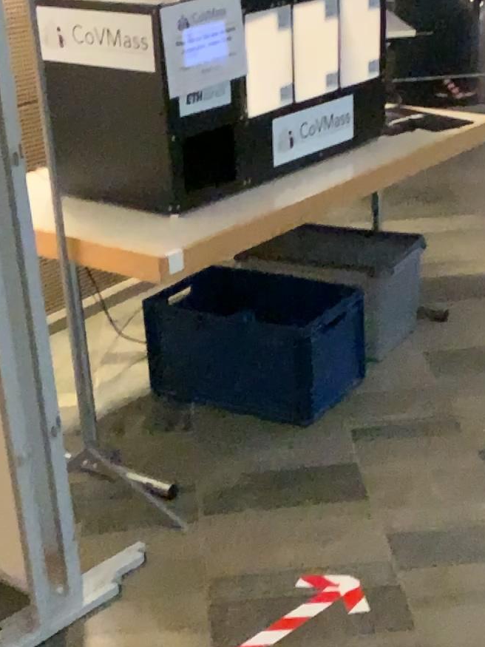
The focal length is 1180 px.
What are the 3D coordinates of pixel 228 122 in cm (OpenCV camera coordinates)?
(-4, -53, 313)

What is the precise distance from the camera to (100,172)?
311 cm

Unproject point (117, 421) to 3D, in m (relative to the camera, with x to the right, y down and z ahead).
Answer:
(-0.37, 0.29, 3.54)

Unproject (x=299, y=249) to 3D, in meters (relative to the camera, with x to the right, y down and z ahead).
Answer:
(0.20, -0.25, 3.99)

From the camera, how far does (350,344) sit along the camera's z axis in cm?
360

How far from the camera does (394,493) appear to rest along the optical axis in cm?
310

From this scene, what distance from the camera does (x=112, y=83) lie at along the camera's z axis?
2.96m

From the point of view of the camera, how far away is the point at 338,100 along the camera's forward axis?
11.6ft

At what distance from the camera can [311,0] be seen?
333 cm

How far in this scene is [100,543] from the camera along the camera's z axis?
2.94 meters

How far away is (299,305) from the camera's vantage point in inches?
144

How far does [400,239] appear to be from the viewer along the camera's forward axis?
4.00 metres
